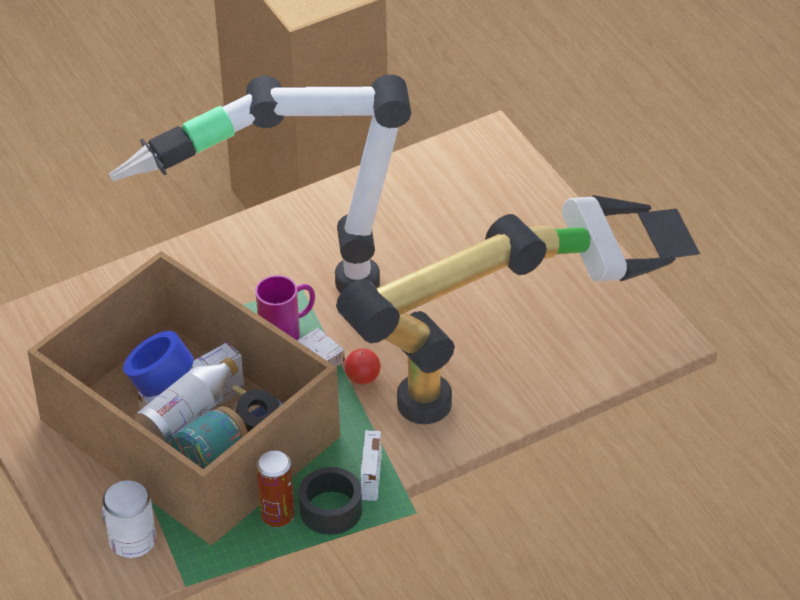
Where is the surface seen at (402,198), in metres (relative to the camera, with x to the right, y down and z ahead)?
(0.005, -0.183, 4.288)

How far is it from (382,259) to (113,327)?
517 mm

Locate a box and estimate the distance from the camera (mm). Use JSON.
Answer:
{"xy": [371, 465], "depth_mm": 3770}

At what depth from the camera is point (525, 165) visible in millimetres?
4344

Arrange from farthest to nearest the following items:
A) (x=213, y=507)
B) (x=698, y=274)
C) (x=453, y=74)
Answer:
(x=453, y=74) → (x=698, y=274) → (x=213, y=507)

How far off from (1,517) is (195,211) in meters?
0.99

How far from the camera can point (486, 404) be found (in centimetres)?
394.3

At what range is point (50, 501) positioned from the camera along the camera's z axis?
3.81m

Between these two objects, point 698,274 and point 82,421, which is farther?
point 698,274

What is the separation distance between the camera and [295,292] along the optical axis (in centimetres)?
397.7

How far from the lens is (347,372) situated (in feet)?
12.97

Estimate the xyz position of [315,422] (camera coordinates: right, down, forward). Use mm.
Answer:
(-136, 197, 3811)

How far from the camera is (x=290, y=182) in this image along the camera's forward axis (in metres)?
5.26

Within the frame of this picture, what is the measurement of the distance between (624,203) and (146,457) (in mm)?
930

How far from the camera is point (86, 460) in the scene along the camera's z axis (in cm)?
387.2

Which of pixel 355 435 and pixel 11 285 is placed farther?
pixel 11 285

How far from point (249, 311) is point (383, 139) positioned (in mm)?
355

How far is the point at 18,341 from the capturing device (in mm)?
4058
